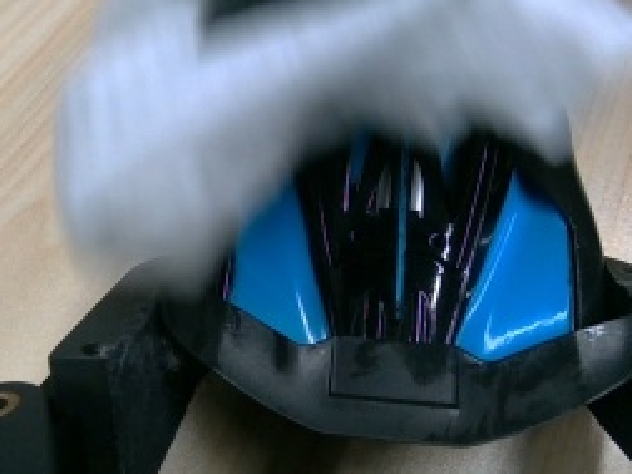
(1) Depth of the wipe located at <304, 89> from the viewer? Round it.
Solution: Depth: 6 cm.
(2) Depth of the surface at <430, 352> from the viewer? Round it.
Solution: Depth: 7 cm.
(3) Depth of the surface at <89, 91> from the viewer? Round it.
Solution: Depth: 6 cm.
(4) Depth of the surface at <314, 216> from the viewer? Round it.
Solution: Depth: 8 cm.
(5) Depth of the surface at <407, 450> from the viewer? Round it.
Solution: Depth: 10 cm.
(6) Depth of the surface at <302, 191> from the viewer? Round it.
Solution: Depth: 8 cm.
